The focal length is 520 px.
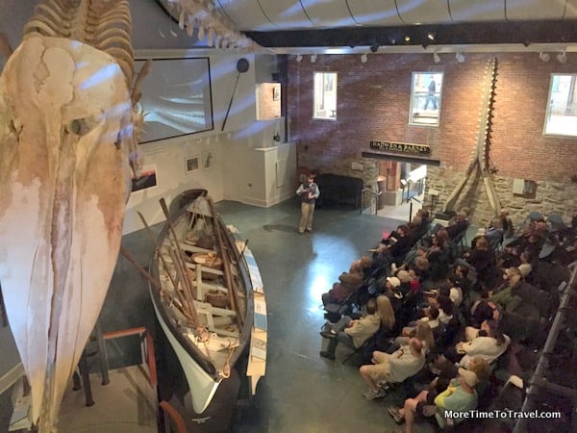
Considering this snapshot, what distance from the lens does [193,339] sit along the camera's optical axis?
17.9ft

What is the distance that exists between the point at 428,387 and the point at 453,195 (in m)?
6.64

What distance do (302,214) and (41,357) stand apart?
8.98 metres

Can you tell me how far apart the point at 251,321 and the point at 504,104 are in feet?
24.4

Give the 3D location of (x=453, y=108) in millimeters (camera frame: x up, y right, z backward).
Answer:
(2248, 3427, -10812)

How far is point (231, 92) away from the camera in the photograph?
1061cm

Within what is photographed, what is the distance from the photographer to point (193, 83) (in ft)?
31.7

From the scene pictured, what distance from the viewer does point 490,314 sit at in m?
5.77

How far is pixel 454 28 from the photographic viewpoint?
7.59 metres

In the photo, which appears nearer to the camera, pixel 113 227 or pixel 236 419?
pixel 113 227

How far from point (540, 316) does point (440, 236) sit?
2.31 metres

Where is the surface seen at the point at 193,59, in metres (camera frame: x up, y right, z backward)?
(2.89, -1.74, -9.55)

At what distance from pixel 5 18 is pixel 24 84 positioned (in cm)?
266

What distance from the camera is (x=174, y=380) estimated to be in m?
5.95

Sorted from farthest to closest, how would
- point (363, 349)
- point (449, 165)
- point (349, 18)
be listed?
point (449, 165)
point (349, 18)
point (363, 349)

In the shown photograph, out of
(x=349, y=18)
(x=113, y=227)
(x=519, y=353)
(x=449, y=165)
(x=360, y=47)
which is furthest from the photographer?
(x=449, y=165)

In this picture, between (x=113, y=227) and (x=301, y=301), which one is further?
(x=301, y=301)

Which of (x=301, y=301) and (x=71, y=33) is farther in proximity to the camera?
(x=301, y=301)

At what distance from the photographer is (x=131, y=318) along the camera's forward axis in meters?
7.29

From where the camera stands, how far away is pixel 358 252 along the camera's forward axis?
9.81m

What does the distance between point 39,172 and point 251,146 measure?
10666 millimetres

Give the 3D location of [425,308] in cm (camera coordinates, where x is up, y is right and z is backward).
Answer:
(-107, 160, -607)

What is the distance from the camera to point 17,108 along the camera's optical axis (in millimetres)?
2084
